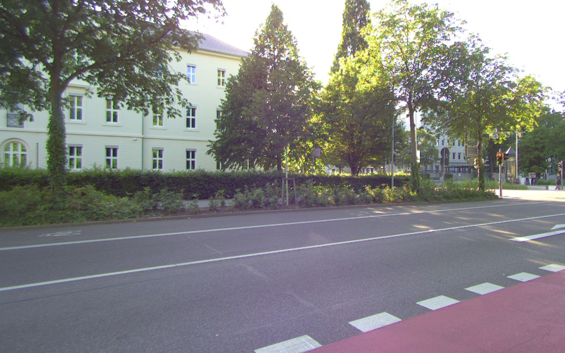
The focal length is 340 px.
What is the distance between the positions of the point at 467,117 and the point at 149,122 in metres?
26.5

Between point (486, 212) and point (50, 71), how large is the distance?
50.9 ft

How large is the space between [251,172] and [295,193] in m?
4.69

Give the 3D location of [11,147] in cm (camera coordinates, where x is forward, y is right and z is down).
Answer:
(2686, -2101, -216)

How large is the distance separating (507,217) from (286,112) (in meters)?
9.01

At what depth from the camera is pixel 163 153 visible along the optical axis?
32.1 m

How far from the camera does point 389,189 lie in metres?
19.2

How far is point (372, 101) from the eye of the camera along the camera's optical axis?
19.8m

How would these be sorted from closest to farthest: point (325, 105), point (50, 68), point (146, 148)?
point (50, 68) → point (325, 105) → point (146, 148)

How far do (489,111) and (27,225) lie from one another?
71.8 feet

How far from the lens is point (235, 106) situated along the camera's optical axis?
22.7 meters

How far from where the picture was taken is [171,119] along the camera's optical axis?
32.3m

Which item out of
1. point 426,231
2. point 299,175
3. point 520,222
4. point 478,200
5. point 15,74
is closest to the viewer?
point 426,231

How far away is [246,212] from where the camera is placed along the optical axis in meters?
12.9

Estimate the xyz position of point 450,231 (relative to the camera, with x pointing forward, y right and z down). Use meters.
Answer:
(7.96, 4.03, 1.28)

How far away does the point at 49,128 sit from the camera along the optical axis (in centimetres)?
1092

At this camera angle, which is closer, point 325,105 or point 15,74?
point 15,74

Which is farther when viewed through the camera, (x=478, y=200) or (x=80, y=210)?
(x=478, y=200)

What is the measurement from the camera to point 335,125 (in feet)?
78.0

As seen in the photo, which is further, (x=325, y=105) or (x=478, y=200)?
(x=325, y=105)

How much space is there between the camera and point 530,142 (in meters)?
52.4

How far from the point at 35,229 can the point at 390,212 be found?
35.9ft

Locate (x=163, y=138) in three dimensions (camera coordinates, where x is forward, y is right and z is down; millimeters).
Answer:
(32024, -11192, -3422)
